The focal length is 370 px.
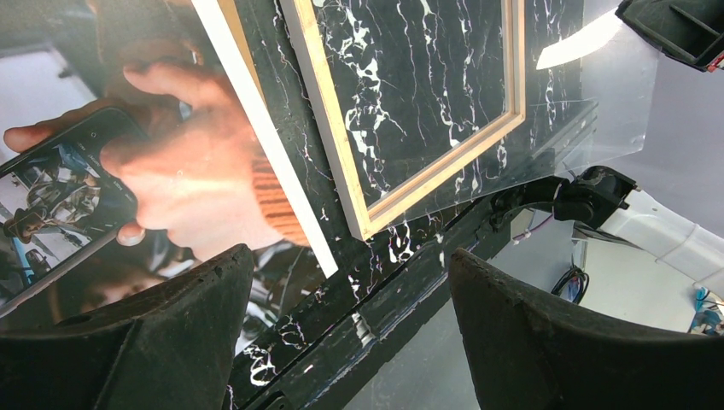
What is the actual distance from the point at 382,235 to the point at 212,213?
20.8 centimetres

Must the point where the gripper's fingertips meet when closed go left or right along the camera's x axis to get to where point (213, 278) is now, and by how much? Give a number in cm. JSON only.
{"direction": "left", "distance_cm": 3.9}

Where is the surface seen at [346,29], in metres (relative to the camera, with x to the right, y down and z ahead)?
(-0.008, -0.162, 0.333)

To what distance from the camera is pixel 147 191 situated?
258mm

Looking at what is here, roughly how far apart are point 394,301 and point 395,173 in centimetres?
17.5

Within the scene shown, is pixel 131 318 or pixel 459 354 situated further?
pixel 459 354

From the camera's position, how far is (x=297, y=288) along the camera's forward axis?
366 mm

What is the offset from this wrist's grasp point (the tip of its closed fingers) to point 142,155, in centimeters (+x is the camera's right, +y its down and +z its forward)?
(-14.3, -5.4, 10.1)

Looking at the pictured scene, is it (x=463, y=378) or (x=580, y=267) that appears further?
(x=580, y=267)

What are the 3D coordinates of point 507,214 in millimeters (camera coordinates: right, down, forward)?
(255, 10, 616)

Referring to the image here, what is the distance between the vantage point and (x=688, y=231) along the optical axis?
486 millimetres

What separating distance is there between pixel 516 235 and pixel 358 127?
44.1cm

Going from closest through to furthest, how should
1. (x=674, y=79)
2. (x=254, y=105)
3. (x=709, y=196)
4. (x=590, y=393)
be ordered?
(x=590, y=393) < (x=254, y=105) < (x=674, y=79) < (x=709, y=196)

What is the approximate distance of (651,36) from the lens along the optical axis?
1.025 ft

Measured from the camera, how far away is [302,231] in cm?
35.2

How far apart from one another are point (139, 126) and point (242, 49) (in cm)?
9.4

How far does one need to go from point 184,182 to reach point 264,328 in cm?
16.1

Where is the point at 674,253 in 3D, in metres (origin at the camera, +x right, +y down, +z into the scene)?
(0.431, 0.060, 0.491)

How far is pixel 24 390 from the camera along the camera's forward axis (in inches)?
2.01

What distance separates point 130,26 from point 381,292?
0.37 meters

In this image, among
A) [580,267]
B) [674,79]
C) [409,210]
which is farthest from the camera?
[580,267]

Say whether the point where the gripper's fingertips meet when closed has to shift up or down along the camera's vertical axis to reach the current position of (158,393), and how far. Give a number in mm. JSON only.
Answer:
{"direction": "down", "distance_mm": 22}

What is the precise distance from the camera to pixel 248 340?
347 millimetres

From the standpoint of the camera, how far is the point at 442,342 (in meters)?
0.60

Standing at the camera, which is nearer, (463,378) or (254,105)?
(254,105)

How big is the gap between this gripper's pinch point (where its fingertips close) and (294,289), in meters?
0.23

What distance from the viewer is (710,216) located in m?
0.70
